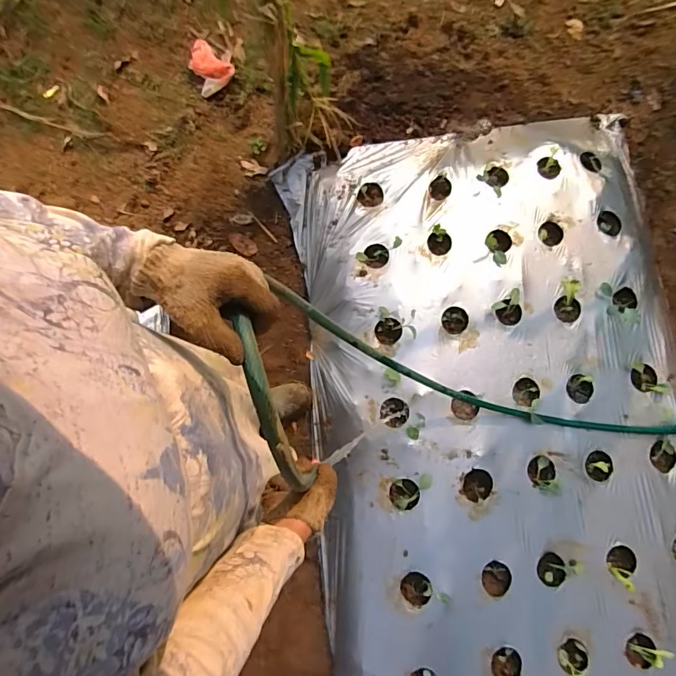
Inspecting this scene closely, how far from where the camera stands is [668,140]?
1.473m

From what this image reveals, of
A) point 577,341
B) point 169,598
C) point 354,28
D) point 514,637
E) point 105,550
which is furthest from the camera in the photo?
point 354,28

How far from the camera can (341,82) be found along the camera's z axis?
1.329m

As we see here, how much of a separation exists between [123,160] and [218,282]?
51.29 inches

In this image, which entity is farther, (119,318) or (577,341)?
(577,341)

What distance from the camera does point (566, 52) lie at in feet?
4.999

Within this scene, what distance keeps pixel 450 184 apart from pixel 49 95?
1353 millimetres

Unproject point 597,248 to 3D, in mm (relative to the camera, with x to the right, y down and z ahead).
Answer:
(718, -247, 1225)

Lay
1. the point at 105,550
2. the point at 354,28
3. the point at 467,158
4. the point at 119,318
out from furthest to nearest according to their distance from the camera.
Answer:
1. the point at 354,28
2. the point at 467,158
3. the point at 119,318
4. the point at 105,550

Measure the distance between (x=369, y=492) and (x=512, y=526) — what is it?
0.350 meters

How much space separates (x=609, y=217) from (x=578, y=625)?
1.058 m

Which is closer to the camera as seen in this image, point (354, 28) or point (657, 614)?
point (657, 614)

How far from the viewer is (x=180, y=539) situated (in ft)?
0.820

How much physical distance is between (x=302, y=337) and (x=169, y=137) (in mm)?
797

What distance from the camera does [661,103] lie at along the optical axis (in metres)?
1.492

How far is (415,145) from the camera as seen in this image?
1344 millimetres

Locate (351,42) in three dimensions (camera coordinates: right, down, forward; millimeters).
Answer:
(44, -984, 1474)

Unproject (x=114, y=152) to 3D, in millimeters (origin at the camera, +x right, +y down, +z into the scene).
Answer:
(-725, -602, 1436)

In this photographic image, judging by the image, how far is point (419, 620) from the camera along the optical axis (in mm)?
1019

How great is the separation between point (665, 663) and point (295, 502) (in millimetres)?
1106

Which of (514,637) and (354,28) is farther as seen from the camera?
(354,28)

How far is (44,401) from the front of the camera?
8.28 inches

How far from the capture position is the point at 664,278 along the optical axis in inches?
54.50
